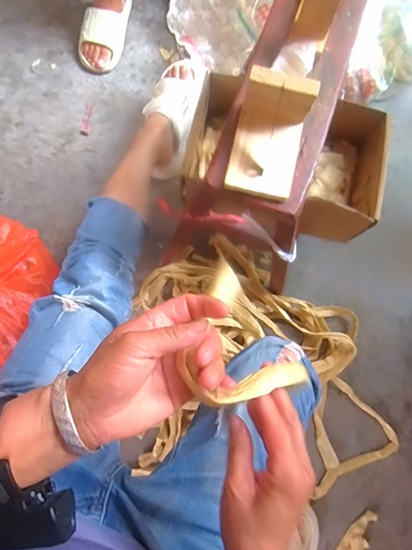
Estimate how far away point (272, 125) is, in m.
0.385
